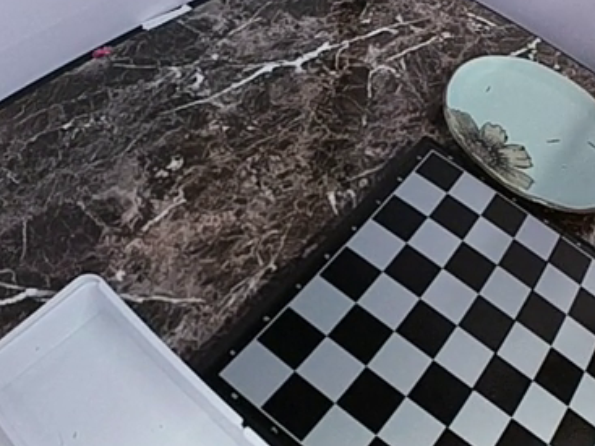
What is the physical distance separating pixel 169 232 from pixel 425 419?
0.221 metres

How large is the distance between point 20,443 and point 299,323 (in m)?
0.190

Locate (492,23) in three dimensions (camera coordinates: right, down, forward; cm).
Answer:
(23.9, -23.7, 61.7)

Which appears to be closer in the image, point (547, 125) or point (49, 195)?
point (49, 195)

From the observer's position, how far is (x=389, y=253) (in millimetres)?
387

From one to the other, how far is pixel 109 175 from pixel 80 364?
162 millimetres

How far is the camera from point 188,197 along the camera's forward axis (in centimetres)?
42.1

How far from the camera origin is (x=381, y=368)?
337 mm

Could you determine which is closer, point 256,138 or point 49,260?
point 49,260

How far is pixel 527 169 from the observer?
0.463 metres

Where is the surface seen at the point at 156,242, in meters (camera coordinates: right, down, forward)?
(-0.102, 0.014, 0.393)

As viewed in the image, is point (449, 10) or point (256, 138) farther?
point (449, 10)

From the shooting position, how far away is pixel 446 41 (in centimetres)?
58.0

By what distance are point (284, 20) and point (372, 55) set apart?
10.5 cm

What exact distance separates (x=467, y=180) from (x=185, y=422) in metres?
0.282

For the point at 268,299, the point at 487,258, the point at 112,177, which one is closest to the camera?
the point at 268,299

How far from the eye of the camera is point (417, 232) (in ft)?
1.314

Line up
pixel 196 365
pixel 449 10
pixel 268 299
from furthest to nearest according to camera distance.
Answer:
pixel 449 10
pixel 268 299
pixel 196 365

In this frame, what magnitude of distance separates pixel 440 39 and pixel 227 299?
1.272 feet

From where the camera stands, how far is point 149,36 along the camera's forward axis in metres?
0.538

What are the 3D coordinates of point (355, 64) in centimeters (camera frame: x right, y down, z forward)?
(6.0, -15.7, 53.8)

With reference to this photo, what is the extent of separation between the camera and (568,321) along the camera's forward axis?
0.367m

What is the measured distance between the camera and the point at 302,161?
1.489ft
